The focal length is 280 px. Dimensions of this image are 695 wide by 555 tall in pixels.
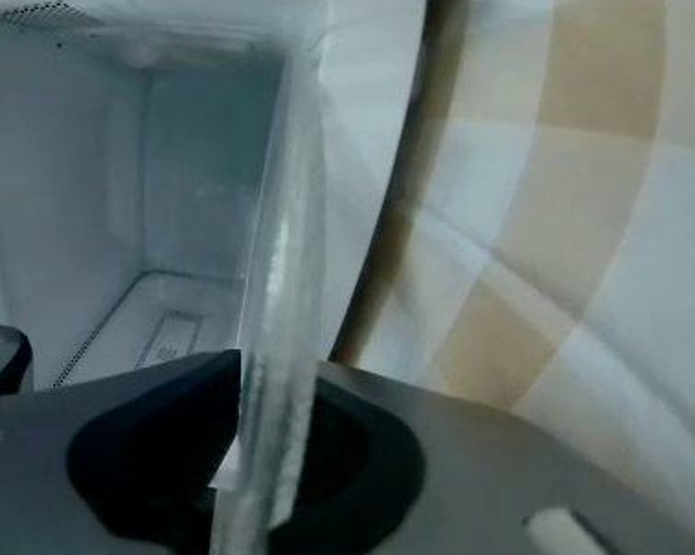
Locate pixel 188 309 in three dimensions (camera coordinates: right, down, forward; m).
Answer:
(-0.207, 0.051, 0.334)

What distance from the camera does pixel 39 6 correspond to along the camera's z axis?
3.1 cm

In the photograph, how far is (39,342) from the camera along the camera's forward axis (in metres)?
0.14

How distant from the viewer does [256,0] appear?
6.3 cm

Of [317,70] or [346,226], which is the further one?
[346,226]

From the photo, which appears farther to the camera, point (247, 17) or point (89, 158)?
point (89, 158)

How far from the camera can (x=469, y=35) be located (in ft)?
0.25

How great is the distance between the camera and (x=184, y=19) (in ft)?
0.25

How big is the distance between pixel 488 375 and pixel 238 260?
1.163 feet

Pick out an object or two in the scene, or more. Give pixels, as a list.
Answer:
- turntable plate (282, 247)

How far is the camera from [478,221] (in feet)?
0.27

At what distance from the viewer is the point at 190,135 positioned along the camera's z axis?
0.851 ft

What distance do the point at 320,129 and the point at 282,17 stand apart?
0.05 metres

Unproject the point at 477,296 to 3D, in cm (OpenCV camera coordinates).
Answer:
(3.7, 0.6, 8.3)

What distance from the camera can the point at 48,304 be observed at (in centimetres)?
14.8

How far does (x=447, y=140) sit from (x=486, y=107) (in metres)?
0.02

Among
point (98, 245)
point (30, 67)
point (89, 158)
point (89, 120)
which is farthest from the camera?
point (98, 245)

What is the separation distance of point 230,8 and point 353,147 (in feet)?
0.24
